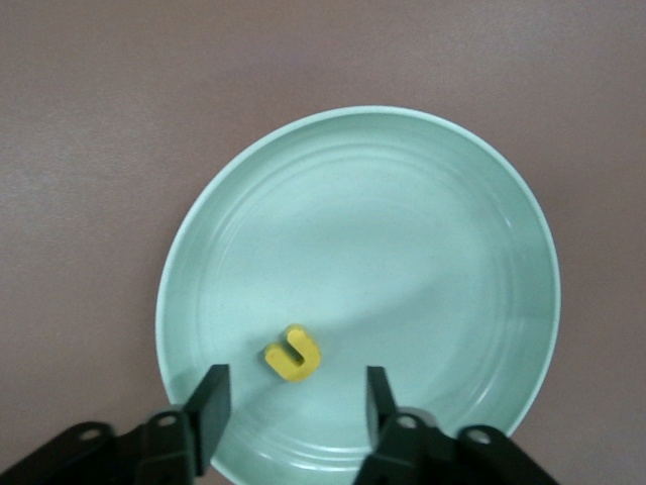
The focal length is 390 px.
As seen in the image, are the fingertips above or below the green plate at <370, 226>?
In the image, the fingertips are below the green plate at <370, 226>.

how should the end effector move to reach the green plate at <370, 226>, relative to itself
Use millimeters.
It needs 34 mm right, 64 mm up and 44 mm forward.

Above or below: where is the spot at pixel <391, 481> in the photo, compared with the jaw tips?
The spot at pixel <391, 481> appears below the jaw tips in the photo.

